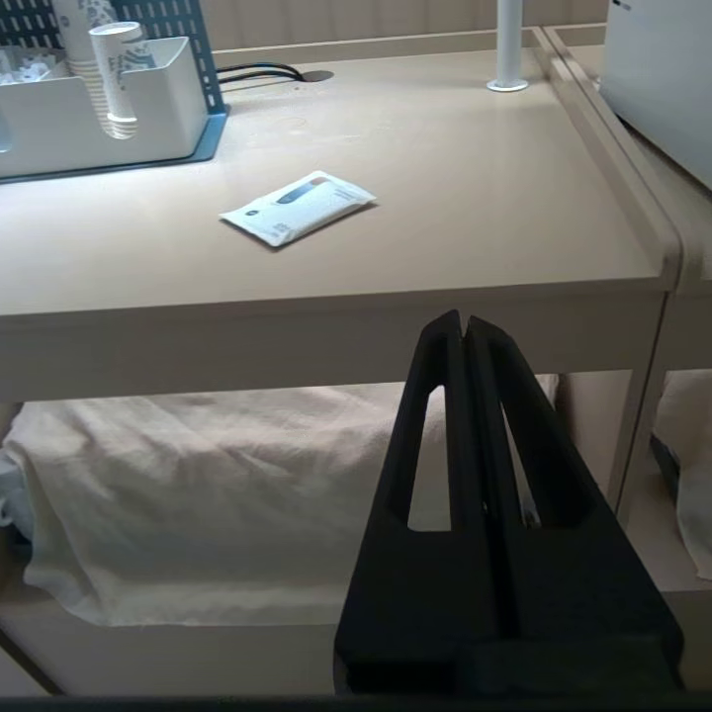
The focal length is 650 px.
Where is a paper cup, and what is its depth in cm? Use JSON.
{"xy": [124, 52], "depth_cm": 68.3}
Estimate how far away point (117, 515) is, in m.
0.866
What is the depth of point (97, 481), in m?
0.851
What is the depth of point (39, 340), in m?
0.543
